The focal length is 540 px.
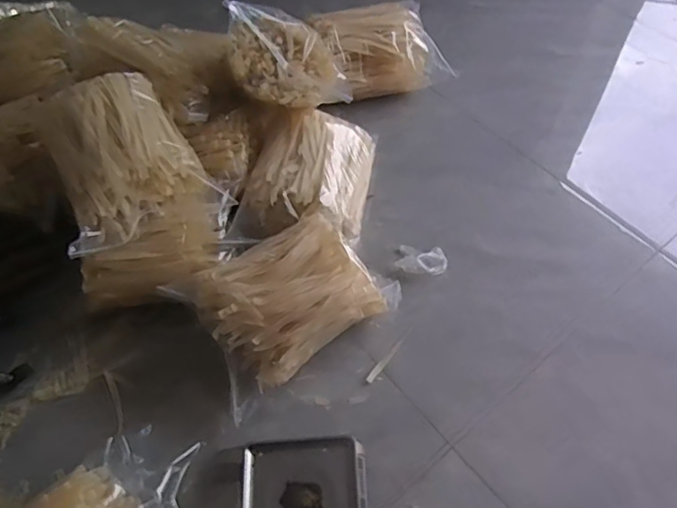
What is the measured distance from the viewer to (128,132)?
130.6 cm

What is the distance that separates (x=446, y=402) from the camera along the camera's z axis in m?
1.326

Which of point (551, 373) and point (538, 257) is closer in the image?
point (551, 373)

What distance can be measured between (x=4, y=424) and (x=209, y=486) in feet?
1.841

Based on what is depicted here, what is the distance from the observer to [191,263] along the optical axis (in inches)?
55.17

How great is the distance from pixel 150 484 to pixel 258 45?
44.34 inches

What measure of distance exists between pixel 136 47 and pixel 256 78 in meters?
0.354

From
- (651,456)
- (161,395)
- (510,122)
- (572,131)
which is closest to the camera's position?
(651,456)

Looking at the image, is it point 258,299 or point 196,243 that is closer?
point 258,299

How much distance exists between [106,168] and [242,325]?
48.6cm

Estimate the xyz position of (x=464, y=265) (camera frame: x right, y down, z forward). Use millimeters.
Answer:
(343, 30, 1475)

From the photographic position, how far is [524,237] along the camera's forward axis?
1492 millimetres

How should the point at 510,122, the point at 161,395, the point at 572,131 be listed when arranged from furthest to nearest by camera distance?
1. the point at 572,131
2. the point at 510,122
3. the point at 161,395

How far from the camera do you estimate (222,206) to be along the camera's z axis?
1427 millimetres

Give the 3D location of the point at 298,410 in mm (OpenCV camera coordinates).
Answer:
(-97, 377, 1320)

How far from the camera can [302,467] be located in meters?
1.154

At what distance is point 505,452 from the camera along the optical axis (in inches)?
49.43

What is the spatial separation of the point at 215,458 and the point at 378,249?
696 millimetres

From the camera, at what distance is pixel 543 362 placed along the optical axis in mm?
1339

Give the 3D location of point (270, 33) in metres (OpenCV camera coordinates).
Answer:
(-0.184, -0.600, 1.460)

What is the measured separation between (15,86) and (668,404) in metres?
1.869

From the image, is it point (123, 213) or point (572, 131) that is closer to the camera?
point (123, 213)

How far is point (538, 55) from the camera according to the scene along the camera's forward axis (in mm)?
2026
